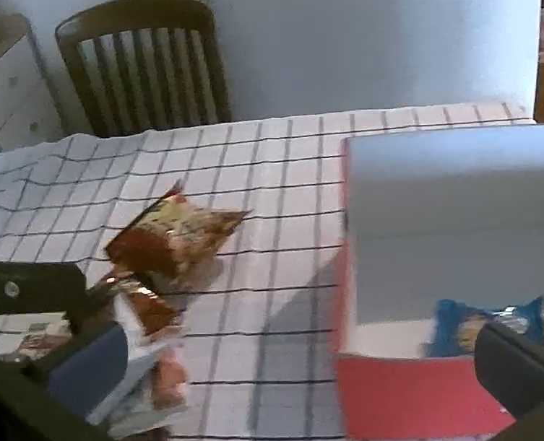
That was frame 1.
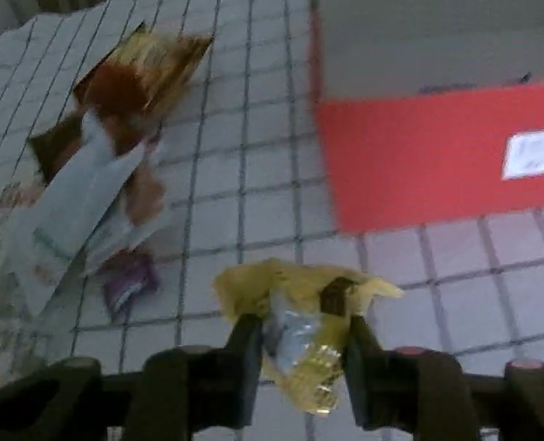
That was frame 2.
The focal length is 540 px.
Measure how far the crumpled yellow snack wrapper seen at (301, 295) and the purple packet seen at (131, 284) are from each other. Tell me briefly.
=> The distance is about 22.8cm.
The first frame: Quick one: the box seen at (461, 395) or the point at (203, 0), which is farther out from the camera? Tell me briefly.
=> My answer is the point at (203, 0).
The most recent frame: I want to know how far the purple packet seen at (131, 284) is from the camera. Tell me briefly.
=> The depth is 34.1cm.
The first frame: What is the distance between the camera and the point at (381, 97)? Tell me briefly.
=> 135.1cm from the camera.
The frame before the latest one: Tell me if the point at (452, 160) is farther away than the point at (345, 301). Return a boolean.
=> true
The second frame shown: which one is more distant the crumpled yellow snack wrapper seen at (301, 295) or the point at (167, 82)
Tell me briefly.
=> The more distant is the point at (167, 82).
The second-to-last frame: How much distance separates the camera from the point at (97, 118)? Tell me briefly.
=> That's 139.0cm.
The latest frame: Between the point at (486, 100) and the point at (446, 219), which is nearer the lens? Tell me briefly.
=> The point at (486, 100), I think.
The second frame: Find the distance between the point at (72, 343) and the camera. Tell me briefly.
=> It's 33.8cm away.
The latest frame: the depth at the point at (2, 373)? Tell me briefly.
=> Roughly 31.4cm.
